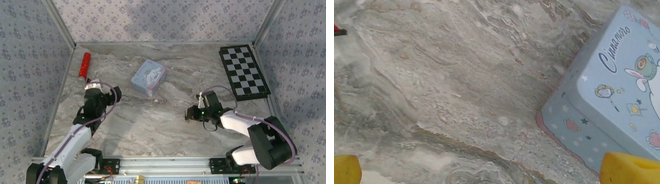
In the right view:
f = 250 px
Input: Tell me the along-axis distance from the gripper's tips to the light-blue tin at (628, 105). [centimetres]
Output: Approx. 11.8 centimetres.
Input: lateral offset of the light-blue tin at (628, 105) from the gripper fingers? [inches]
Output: Right by 5.1 inches.
